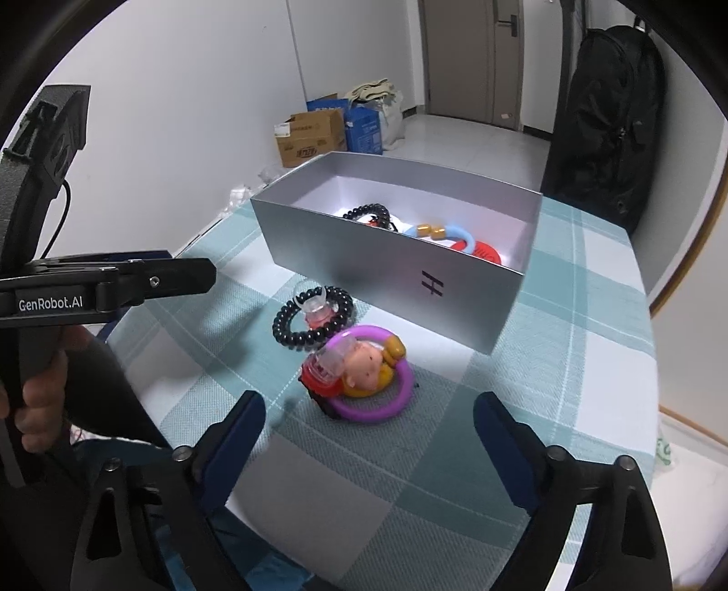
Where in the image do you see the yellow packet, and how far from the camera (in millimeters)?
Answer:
Yellow packet not found.
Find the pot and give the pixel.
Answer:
No pot visible.
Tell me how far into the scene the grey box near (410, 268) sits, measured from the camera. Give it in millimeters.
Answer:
138
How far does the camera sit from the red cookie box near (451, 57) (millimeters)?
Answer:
Not in this picture.
